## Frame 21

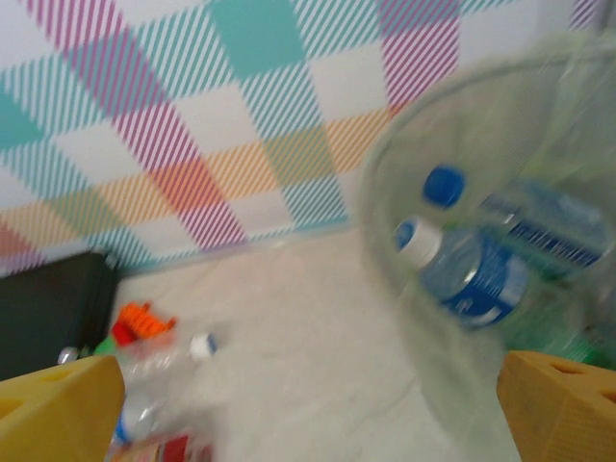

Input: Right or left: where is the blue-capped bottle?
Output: right
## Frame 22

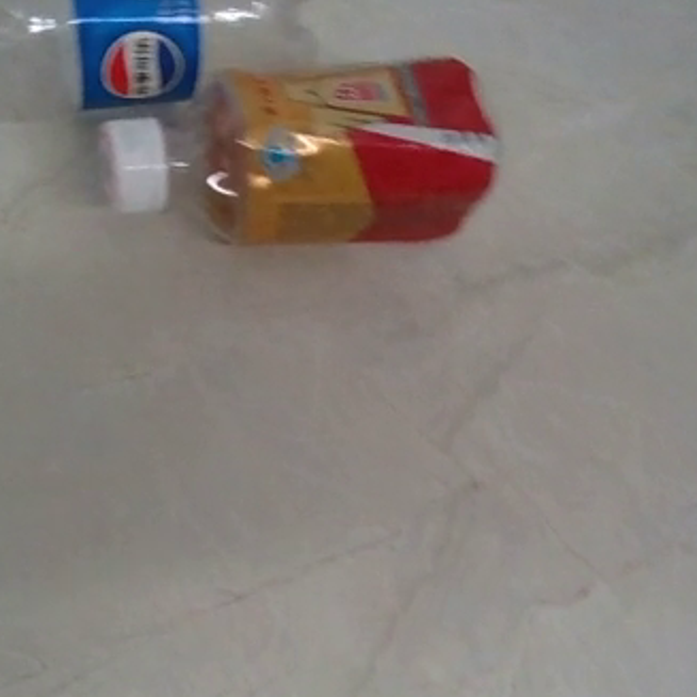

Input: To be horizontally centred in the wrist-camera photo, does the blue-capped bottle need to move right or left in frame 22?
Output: right
